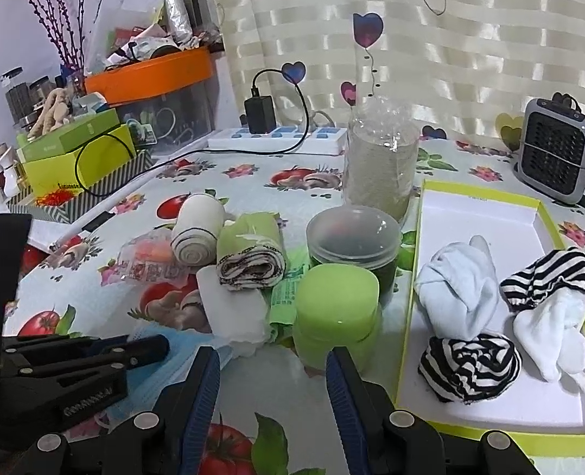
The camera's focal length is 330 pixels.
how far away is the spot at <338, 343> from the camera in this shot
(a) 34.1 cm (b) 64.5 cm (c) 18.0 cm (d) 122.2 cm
c

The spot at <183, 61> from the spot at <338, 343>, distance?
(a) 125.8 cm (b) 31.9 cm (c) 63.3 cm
c

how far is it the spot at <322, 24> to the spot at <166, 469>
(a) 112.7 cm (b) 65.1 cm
b

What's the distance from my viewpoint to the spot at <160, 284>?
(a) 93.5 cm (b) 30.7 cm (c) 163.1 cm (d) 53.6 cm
b

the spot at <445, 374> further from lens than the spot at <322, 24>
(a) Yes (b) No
b

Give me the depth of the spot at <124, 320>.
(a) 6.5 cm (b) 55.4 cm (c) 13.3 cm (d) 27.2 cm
d

